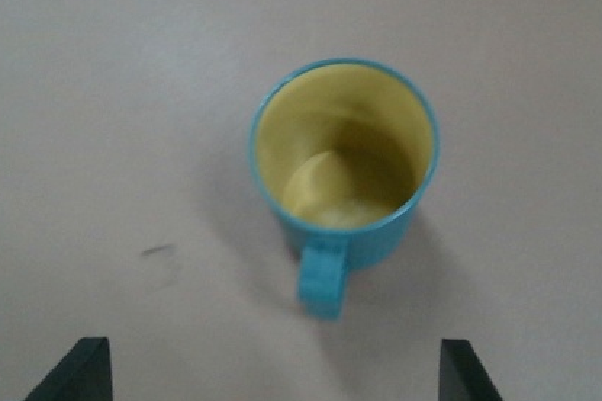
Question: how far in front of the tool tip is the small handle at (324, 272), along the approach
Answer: 6.8 centimetres.

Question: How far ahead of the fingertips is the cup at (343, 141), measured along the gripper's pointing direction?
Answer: 17.3 centimetres.

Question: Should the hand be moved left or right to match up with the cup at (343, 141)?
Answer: Right.

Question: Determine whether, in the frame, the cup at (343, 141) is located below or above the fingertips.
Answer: Above.

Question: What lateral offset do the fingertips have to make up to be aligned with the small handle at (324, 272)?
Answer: 1.6 centimetres to the right.

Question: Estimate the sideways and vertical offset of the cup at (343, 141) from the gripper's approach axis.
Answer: 2.9 centimetres to the right, then 5.7 centimetres up.

